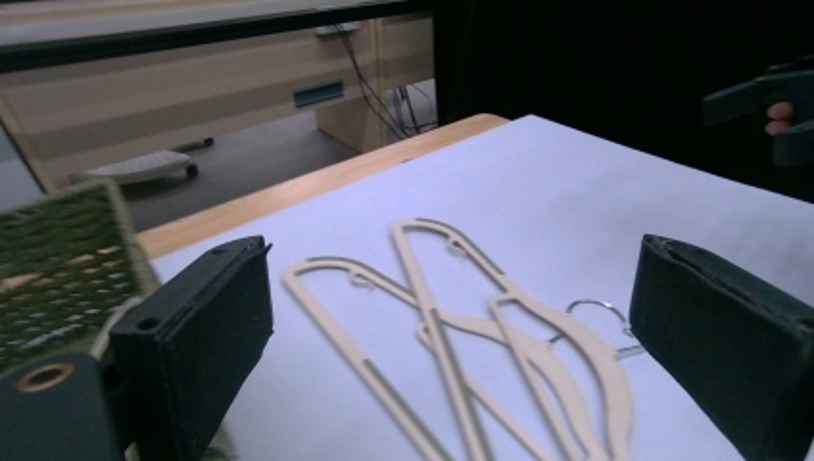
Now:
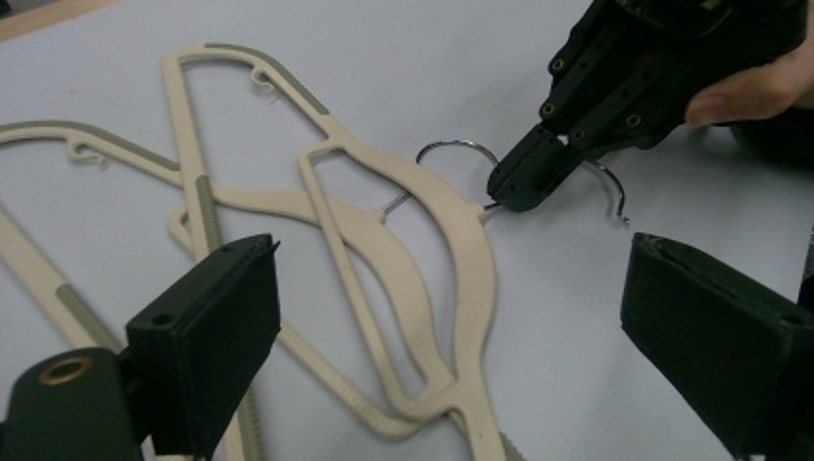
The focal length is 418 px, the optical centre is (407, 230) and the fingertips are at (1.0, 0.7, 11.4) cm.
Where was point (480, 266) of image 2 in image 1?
[619, 388]
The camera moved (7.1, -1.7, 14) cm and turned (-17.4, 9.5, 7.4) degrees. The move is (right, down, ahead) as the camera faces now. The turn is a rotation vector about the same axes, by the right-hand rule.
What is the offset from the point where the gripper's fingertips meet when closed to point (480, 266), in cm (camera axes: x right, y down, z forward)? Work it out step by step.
Same point in image 1: (619, 388)
Lens distortion: small
Corrected for the turn = (619, 388) rotated by (17.4, -9.5, -7.4) degrees = (538, 228)
Parallax in x = 538 - 480 = 58 px
Pixels from centre = 538 - 407 = 131 px
Depth = (focal length * move right - pixels from centre * move ahead) / parallax = (418 * 7.1 - 131 * 14) / 58 = (2967.8 - 1834) / 58 = 1133.8 / 58 = 19.5 cm
Right of the camera = (x - centre x) * depth / focal length = (480 - 407) * 19.5 / 418 = 3.4 cm
Down from the camera = (y - centre y) * depth / focal length = (266 - 230) * 19.5 / 418 = 1.7 cm
Offset = (right, down, depth) - fingertips = (3.4, 1.7, 19.5) - (1.0, 0.7, 11.4) = (2.4, 1.0, 8.1) cm
Between the fingers? no
